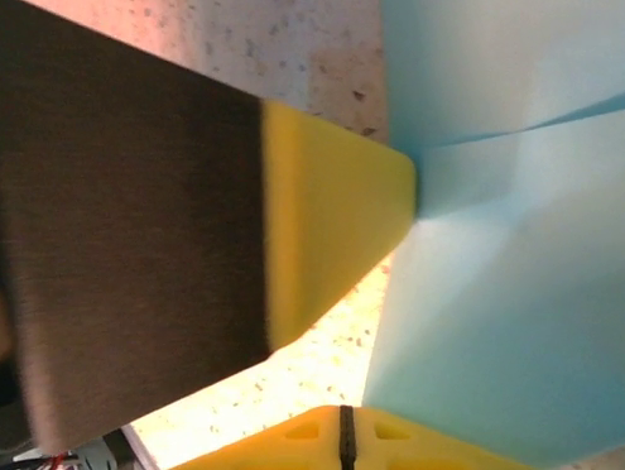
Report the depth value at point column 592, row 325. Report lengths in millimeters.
73mm
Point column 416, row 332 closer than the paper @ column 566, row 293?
No
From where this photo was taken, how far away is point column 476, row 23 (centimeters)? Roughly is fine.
8cm
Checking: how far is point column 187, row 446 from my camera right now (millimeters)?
213mm
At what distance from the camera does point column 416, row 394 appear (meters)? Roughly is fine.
0.10m
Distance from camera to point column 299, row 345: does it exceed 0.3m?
No
